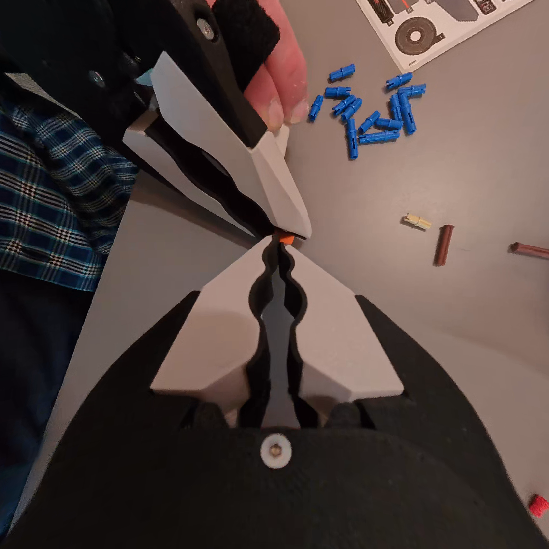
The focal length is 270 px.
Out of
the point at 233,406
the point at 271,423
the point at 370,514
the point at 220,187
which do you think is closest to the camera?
the point at 370,514

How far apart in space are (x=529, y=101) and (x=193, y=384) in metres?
0.230

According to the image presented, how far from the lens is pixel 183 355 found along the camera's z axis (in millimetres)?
73

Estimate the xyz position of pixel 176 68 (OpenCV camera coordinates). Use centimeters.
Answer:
(-3.3, -6.8, 8.7)

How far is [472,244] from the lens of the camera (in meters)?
0.155

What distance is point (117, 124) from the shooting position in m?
0.123

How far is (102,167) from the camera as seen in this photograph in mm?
259

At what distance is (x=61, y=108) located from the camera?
0.769ft

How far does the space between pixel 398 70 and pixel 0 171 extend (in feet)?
0.787

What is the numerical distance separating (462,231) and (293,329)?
13.7 cm

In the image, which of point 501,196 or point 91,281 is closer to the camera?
point 501,196

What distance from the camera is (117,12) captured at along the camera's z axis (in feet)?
0.260

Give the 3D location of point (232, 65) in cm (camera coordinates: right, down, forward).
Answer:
(-1.5, -7.5, 9.3)

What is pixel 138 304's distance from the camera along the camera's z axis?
7.37 inches

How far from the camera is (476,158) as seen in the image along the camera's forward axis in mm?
156

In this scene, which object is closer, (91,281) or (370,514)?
(370,514)

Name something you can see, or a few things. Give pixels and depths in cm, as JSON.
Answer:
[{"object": "longer brown axle", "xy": [536, 251], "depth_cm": 14.5}, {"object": "short brown axle", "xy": [444, 245], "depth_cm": 15.3}, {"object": "short cream pin", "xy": [417, 221], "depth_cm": 15.6}]

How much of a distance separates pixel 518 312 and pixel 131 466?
7.68 inches
